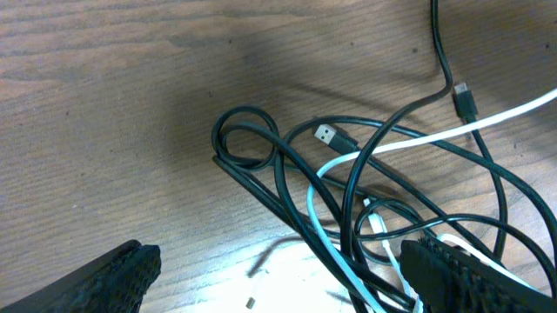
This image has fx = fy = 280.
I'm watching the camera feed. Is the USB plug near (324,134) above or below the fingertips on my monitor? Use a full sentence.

In the photo, the USB plug near (324,134) is above the fingertips.

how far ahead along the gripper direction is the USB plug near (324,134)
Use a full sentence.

In the gripper's forward direction, the gap from the tips to the USB plug near (324,134) measures 12.3 centimetres.

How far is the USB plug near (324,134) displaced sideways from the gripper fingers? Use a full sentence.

The side offset from the fingertips to the USB plug near (324,134) works out to 3.2 centimetres right.

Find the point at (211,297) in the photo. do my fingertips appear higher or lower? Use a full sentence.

The fingertips are higher in the photo.

